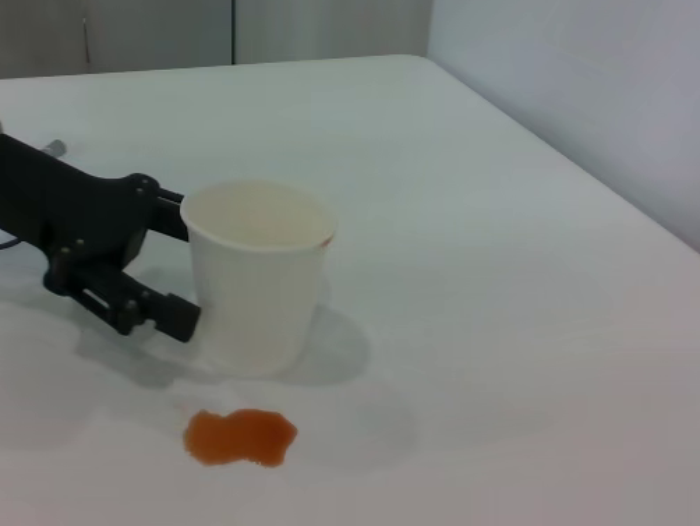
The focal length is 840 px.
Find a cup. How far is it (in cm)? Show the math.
Location: (261, 235)
Edges: (253, 180), (278, 370)
Apparent span = √((278 - 253)² + (370 - 180)²) = 192 px
True span ≈ 9.6 cm
Distance = focal length · true span / apparent span = 840 · 9.6 / 192 = 42.0 cm
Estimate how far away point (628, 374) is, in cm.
44.4
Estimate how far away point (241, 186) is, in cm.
42.7
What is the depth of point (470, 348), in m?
0.46
